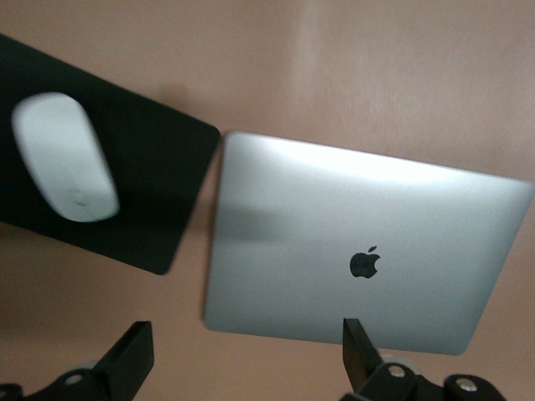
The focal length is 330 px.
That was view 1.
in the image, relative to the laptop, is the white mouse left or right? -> Left
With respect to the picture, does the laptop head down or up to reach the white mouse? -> Up
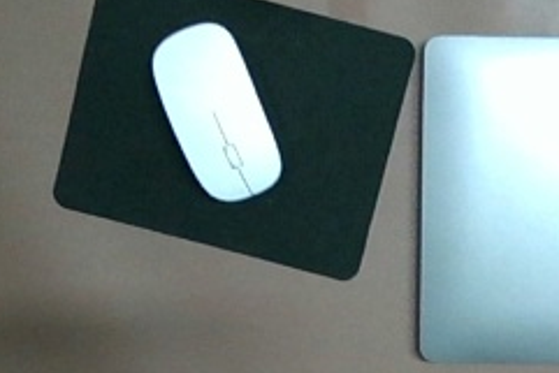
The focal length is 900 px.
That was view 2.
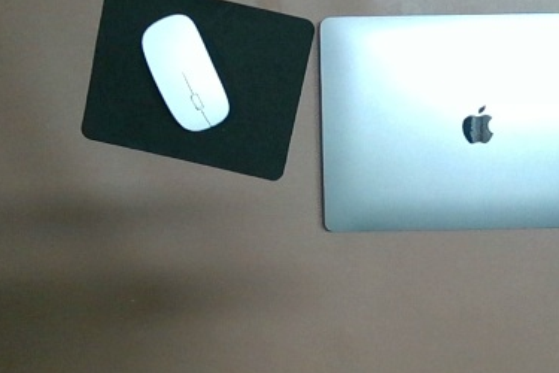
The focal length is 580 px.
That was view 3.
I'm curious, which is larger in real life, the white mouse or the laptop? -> The laptop
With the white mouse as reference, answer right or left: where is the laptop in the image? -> Right
